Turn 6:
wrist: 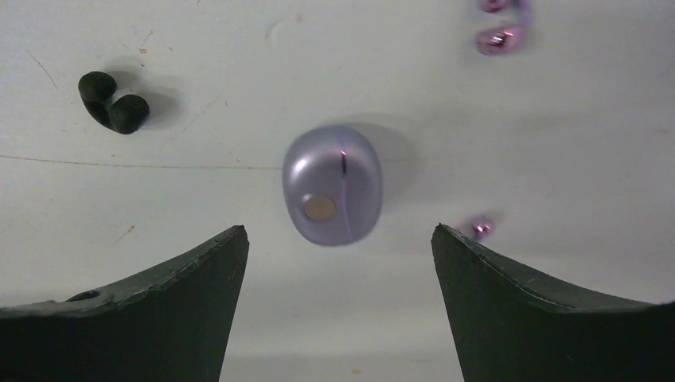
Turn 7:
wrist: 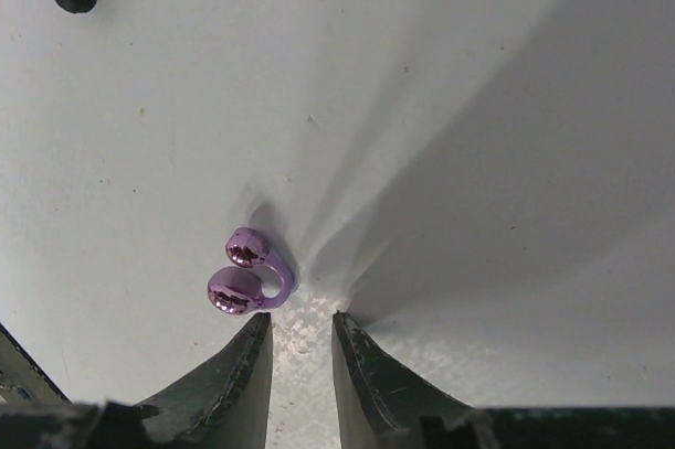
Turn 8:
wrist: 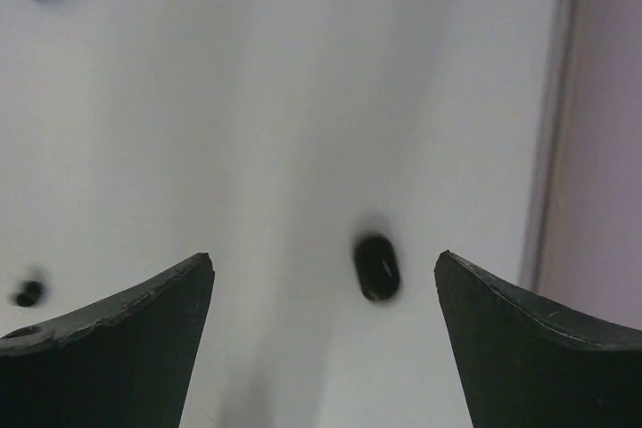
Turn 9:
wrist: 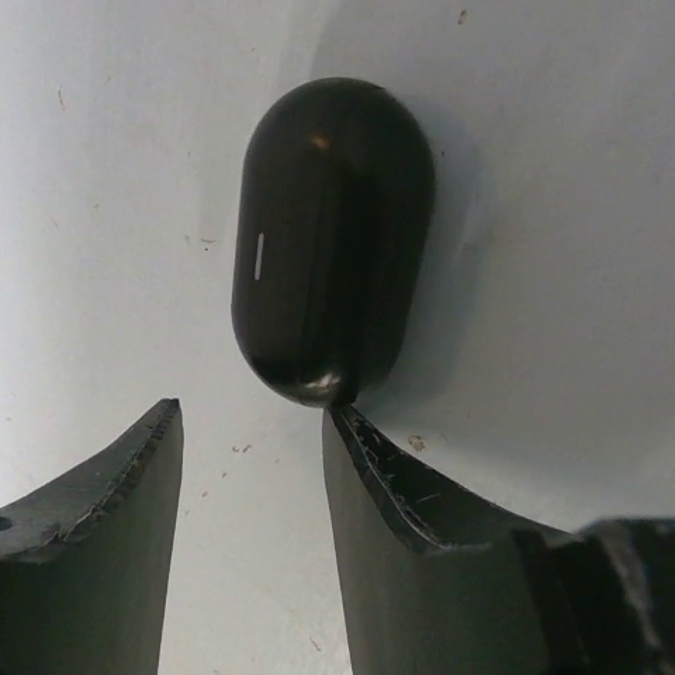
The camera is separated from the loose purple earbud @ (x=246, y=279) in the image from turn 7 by 15.5 centimeters.
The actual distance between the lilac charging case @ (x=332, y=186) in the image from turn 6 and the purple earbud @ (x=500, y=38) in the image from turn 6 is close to 9.6 centimeters.
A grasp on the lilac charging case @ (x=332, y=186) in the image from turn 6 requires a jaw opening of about 4.8 centimeters.
